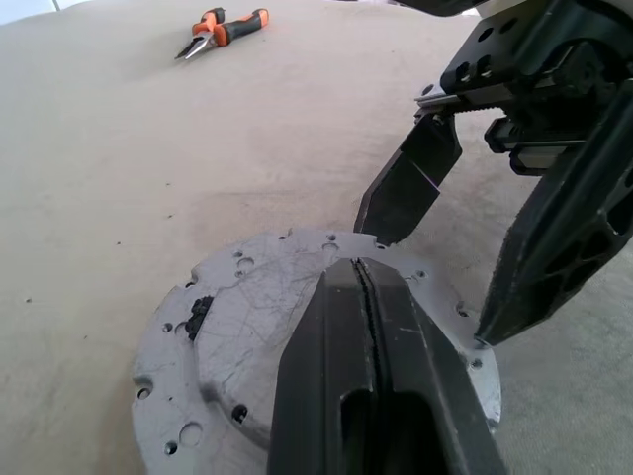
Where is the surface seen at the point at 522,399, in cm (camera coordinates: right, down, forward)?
(7.0, 5.5, 13.0)

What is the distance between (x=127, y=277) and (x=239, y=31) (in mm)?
340

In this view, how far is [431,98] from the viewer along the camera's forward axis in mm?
155

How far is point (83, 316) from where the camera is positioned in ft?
0.51

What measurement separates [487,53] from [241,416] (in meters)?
0.13

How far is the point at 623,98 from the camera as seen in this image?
93 millimetres

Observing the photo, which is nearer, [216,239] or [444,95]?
[444,95]

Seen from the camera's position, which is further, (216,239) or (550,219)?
(216,239)

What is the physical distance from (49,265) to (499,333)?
0.613 ft

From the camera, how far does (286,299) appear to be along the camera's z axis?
11.1 centimetres

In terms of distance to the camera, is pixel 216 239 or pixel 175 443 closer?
pixel 175 443

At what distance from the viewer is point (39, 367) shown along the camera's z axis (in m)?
0.14

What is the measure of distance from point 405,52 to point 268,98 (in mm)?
163

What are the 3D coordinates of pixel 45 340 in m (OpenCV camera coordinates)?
(-0.105, 0.040, 0.148)

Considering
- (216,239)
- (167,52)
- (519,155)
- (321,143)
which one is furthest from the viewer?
(167,52)

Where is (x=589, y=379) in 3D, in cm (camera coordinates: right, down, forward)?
(9.6, 5.0, 13.5)

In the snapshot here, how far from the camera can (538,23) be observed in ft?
0.35

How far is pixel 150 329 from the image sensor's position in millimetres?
108

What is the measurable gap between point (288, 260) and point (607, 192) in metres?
0.09

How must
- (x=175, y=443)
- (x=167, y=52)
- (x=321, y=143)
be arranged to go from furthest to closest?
(x=167, y=52), (x=321, y=143), (x=175, y=443)

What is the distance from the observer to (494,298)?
10.2 centimetres

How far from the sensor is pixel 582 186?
3.68 inches
